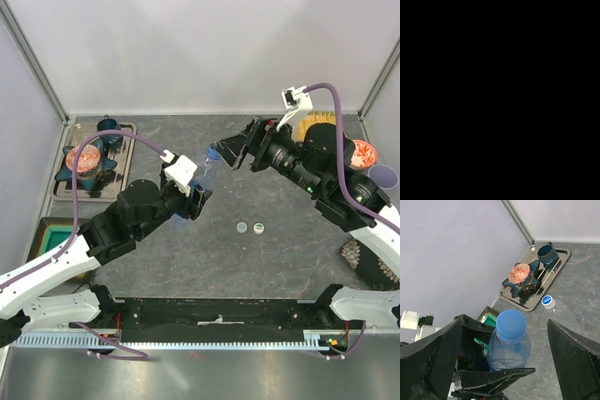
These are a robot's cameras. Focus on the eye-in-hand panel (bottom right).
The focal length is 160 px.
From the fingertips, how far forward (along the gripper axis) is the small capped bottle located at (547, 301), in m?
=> roughly 0.186 meters
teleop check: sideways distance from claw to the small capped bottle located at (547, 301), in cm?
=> right: 10.7 centimeters
